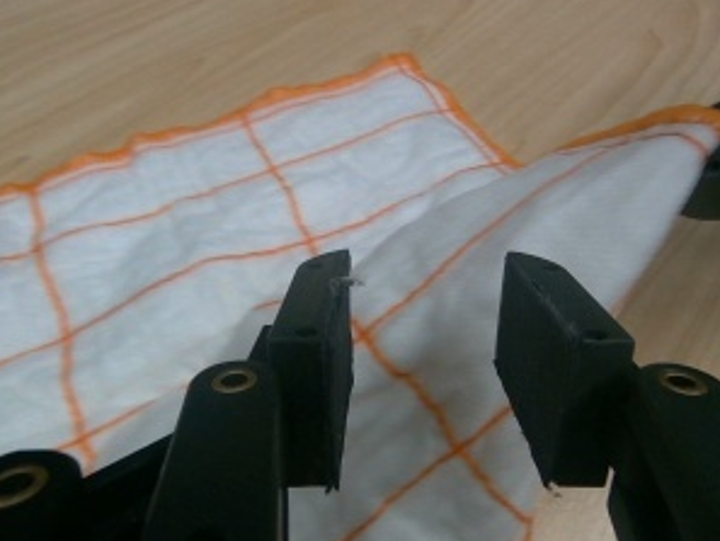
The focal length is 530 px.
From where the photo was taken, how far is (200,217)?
8.63 inches

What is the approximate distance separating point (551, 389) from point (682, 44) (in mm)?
307

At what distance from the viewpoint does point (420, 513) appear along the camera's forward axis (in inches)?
6.11

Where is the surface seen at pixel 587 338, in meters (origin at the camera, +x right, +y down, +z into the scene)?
(0.032, 0.009, 0.072)

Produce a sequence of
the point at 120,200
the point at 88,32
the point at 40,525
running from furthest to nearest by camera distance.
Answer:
the point at 88,32, the point at 120,200, the point at 40,525

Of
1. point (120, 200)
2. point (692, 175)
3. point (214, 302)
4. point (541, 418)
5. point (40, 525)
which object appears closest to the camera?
point (40, 525)

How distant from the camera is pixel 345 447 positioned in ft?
0.538

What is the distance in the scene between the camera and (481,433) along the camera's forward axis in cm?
15.6

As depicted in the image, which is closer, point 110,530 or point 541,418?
point 110,530

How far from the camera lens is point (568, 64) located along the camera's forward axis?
283mm

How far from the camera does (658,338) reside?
0.622 ft

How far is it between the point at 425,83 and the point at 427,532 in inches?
8.27

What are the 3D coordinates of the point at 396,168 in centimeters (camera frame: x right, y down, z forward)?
(1.6, -4.5, 23.5)

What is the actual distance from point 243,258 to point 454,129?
11.8cm

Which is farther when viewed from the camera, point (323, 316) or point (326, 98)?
point (326, 98)

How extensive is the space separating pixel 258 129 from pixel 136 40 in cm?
10.2

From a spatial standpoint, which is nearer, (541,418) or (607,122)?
(541,418)

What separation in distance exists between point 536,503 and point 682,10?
31.5 centimetres

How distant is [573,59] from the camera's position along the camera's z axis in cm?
28.5

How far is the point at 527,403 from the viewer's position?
8.8cm

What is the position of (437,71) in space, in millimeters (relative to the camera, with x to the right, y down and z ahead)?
(41, -104, 276)

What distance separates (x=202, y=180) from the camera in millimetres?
231
